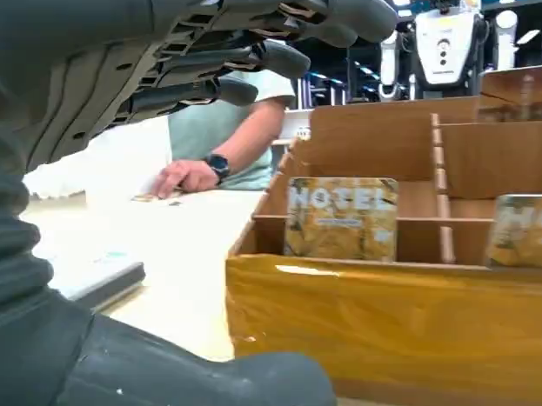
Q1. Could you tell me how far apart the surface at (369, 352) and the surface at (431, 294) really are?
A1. 4.0 centimetres

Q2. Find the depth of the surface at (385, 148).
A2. 29.9 centimetres

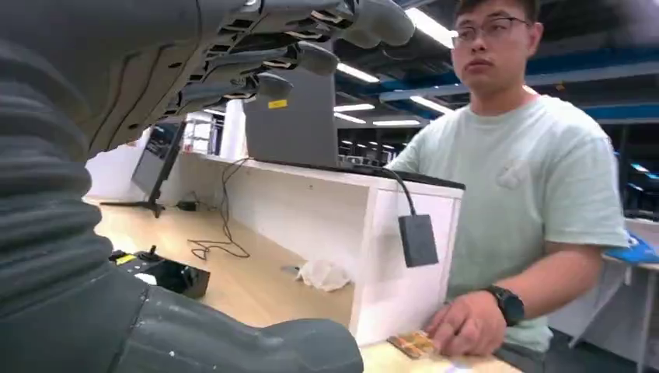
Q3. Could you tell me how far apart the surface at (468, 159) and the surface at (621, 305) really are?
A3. 224.9 centimetres

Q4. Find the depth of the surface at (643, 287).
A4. 208.1 centimetres

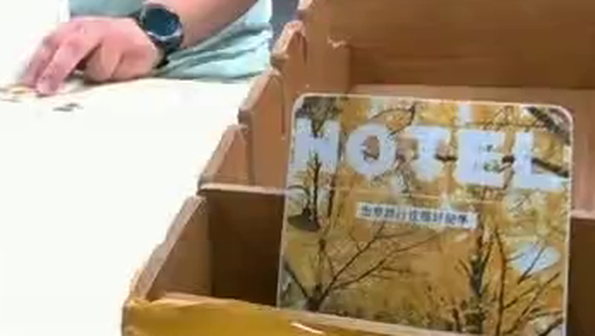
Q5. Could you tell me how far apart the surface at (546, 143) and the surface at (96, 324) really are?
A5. 18.8 centimetres

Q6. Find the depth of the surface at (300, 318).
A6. 13.4 centimetres

